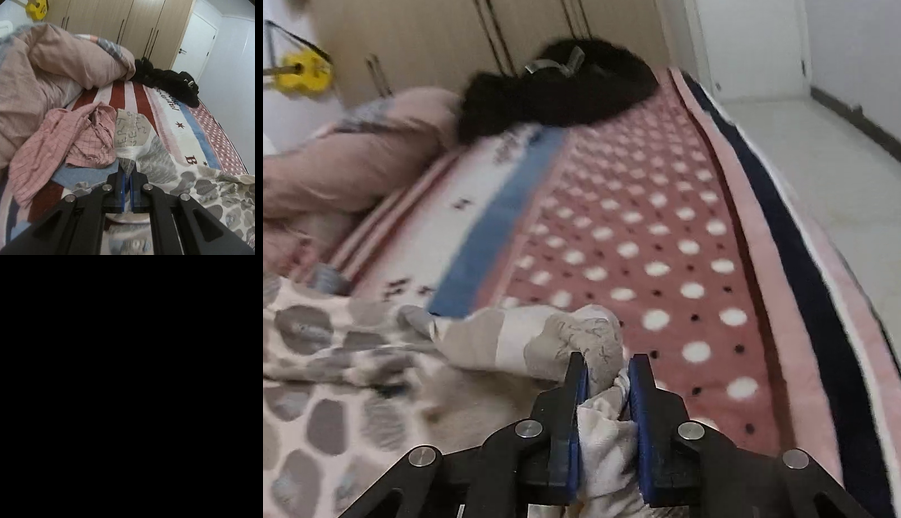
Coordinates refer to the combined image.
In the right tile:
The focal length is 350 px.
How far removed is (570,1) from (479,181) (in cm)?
139.7

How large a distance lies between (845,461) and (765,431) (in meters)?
0.057

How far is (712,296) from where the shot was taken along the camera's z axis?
258 mm

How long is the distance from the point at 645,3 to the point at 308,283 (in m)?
1.807

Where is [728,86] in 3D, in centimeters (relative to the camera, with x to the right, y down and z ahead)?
(101.8, -124.9, 209.4)

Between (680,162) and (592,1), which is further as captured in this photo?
(592,1)

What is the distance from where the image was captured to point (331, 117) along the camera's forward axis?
1770mm

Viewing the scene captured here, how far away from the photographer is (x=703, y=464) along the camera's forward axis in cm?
5.9

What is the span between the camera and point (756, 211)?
334 mm

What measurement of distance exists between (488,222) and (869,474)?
20.46 inches

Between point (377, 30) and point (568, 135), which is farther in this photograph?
point (377, 30)

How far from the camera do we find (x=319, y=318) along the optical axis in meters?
0.287

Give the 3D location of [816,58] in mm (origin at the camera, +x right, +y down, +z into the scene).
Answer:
(1603, -1442, 1700)

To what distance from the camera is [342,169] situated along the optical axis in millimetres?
737

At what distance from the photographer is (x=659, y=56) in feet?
5.150

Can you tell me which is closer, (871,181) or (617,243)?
(617,243)

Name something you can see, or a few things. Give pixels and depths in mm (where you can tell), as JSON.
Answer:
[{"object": "small yellow guitar", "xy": [281, 73]}, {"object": "bed", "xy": [667, 241], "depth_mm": 331}]

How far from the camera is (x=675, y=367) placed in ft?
0.719
